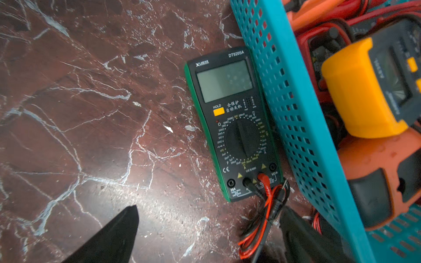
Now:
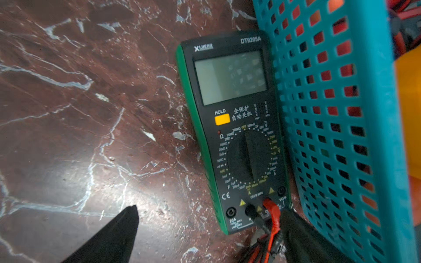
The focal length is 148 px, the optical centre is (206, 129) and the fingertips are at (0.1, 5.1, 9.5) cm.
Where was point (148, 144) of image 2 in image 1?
[168, 135]
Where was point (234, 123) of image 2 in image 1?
[228, 114]
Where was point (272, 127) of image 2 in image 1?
[259, 115]
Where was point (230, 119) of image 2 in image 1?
[224, 111]
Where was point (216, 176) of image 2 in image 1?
[217, 154]
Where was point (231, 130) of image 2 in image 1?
[226, 119]
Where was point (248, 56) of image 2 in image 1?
[236, 65]
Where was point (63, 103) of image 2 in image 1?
[113, 109]
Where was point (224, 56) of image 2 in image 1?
[217, 67]
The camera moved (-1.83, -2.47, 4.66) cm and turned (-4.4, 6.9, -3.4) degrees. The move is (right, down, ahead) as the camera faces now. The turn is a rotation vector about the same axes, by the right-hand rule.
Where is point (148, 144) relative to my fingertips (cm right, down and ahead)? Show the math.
In image 1: (168, 135)
Lens distortion: small
With the camera's turn undone = (168, 135) rotated by (4.4, -6.9, 3.4) degrees = (148, 121)
Parallax in y = 121 − 144 = -23 px
Pixels from centre = 121 − 129 = -8 px
Depth = (focal length × move down − pixels from centre × move ahead) ÷ parallax = (148 × (-2.47) − (-8) × 4.66) ÷ (-23) = (-365.56 − (-37.28)) ÷ (-23) = -328.28 ÷ (-23) = 14.3 cm
Right of the camera = (x − centre x) × depth ÷ focal length = (148 − 206) × 14.3 ÷ 148 = -5.6 cm
Down from the camera = (y − centre y) × depth ÷ focal length = (144 − 129) × 14.3 ÷ 148 = 1.4 cm
From the fingertips = (right, down, depth) − fingertips = (-5.6, 1.4, 14.3) − (0.1, 5.1, 9.5) = (-5.7, -3.7, 4.8) cm
Would the fingertips close on that exact spot? no
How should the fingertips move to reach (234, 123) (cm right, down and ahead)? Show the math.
In image 1: (228, 114)
Lens distortion: small
With the camera's turn undone = (228, 114) rotated by (4.4, -6.9, 3.4) degrees = (211, 103)
Parallax in x = 211 − 234 = -23 px
Pixels from centre = 211 − 206 = 5 px
Depth = (focal length × move right − pixels from centre × move ahead) ÷ parallax = (148 × (-1.83) − 5 × 4.66) ÷ (-23) = (-270.84 − 23.3) ÷ (-23) = -294.14 ÷ (-23) = 12.8 cm
Right of the camera = (x − centre x) × depth ÷ focal length = (234 − 206) × 12.8 ÷ 148 = 2.4 cm
Down from the camera = (y − centre y) × depth ÷ focal length = (123 − 129) × 12.8 ÷ 148 = -0.5 cm
From the fingertips = (right, down, depth) − fingertips = (2.4, -0.5, 12.8) − (0.1, 5.1, 9.5) = (2.3, -5.6, 3.3) cm
Would the fingertips close on that exact spot? no
